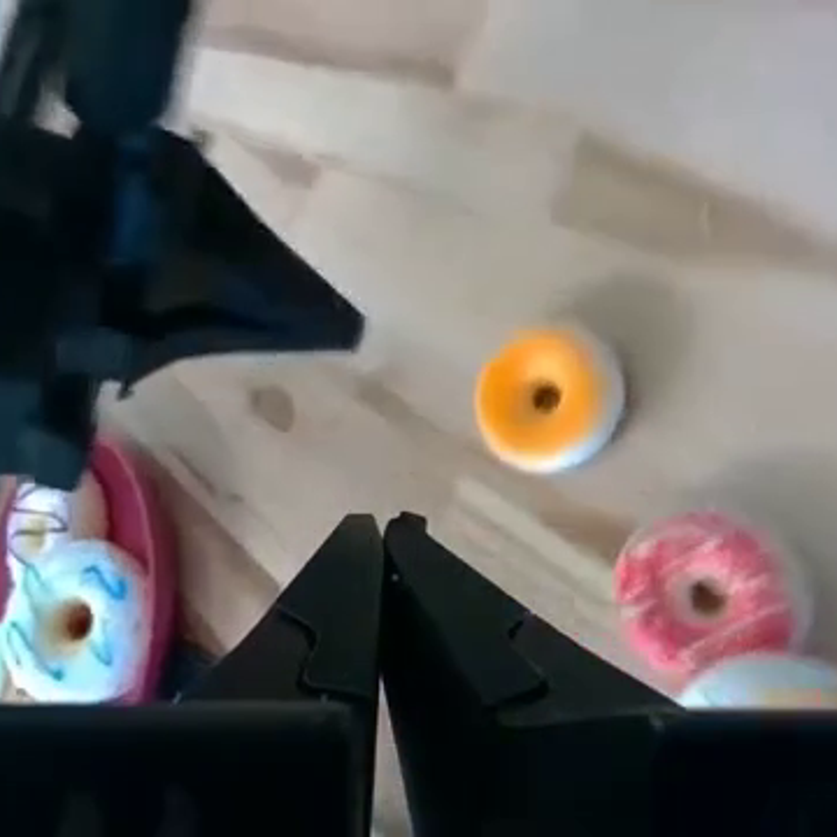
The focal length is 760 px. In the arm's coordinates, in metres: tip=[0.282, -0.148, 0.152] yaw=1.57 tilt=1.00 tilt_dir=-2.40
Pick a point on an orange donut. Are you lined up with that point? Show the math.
Orange donut: pixel (547, 398)
Spot straight below the gripper: (729, 607)
Offset right in the picture: about -0.047 m
Offset up in the picture: about 0.071 m
Picture right, in the arm's axes = (cos(yaw), sin(yaw)) = (cos(1.57), sin(1.57)) = (0.001, 1.000)
Picture up, in the arm's axes = (-sin(yaw), cos(yaw)) = (-1.000, 0.001)
Move = offset right * picture right + offset up * picture up = -0.047 * (0.001, 1.000) + 0.071 * (-1.000, 0.001) = (-0.071, -0.047) m
New position = tip + move = (0.282, -0.148) + (-0.071, -0.047) = (0.211, -0.195) m
Length of the move = sqrt((-0.071)^2 + (-0.047)^2) = 0.085 m
Lined up (within 0.02 m)? 0.085 >= 0.02, so no
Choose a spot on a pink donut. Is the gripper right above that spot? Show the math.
Pink donut: pixel (698, 591)
Spot straight below the gripper: (729, 607)
Offset right in the picture: about -0.008 m
Offset up in the picture: about 0.005 m
Picture right, in the arm's axes = (cos(yaw), sin(yaw)) = (cos(1.57), sin(1.57)) = (0.001, 1.000)
Picture up, in the arm's axes = (-sin(yaw), cos(yaw)) = (-1.000, 0.001)
Move = offset right * picture right + offset up * picture up = -0.008 * (0.001, 1.000) + 0.005 * (-1.000, 0.001) = (-0.005, -0.008) m
New position = tip + move = (0.282, -0.148) + (-0.005, -0.008) = (0.277, -0.156) m
Length of the move = sqrt((-0.005)^2 + (-0.008)^2) = 0.009 m
Lined up (within 0.02 m)? 0.009 < 0.02, so yes
